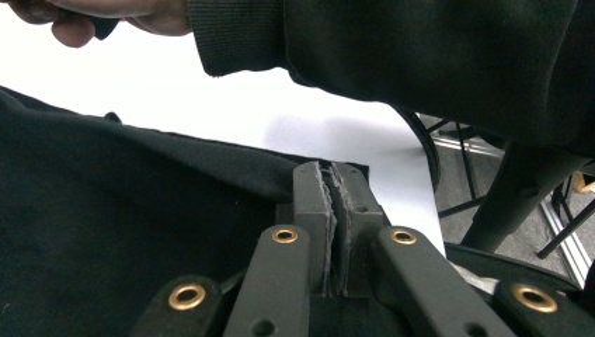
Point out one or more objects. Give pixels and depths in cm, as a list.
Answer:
- black cloth (126, 232): 18.8 cm

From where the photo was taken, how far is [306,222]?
82 mm

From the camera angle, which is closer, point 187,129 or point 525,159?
point 187,129

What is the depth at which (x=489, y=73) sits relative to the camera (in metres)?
0.18

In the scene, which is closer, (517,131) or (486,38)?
(486,38)

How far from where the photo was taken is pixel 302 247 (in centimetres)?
6.8

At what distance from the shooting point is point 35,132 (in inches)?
7.87

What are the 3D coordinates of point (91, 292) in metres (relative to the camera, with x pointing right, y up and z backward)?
(-0.115, -0.070, -0.169)

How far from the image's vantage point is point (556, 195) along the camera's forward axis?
1.13 m

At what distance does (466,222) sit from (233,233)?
3.571 ft

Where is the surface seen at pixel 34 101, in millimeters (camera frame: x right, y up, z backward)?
(-219, 56, -251)

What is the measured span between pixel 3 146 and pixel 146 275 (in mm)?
131

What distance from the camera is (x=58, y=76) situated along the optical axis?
0.976ft

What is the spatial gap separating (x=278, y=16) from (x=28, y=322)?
0.694ft

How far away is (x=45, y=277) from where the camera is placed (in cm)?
17.1

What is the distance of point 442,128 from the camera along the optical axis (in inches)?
52.49

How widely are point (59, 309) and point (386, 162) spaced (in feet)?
0.83

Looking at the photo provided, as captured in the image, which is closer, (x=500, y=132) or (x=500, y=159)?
(x=500, y=132)
